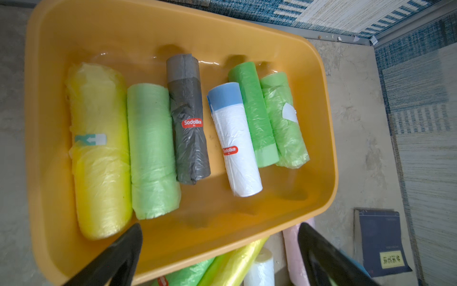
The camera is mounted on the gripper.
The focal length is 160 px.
If someone looks at this photo as it is, which side, right or left, should they search for the yellow roll located at 96,84?
a) left
b) right
a)
If I'm facing the camera, should I look to my right or left of the yellow roll located at 96,84 to find the pink roll located at 295,265?
a) left
b) right
a)
In a depth image where larger numbers mean farther from the camera, which would have the smaller value, the yellow roll located at 96,84 or the pink roll located at 295,265?
a) the yellow roll
b) the pink roll
a)
If the pink roll located at 295,265 and the yellow roll located at 96,84 were towed in a line straight toward the camera, would the pink roll located at 295,265 be in front?
a) no
b) yes
a)
If the green roll located at 156,191 slid into the pink roll located at 295,265, which way would the pink roll located at 295,265 get knocked from the camera's view, left or right?
a) left
b) right
b)
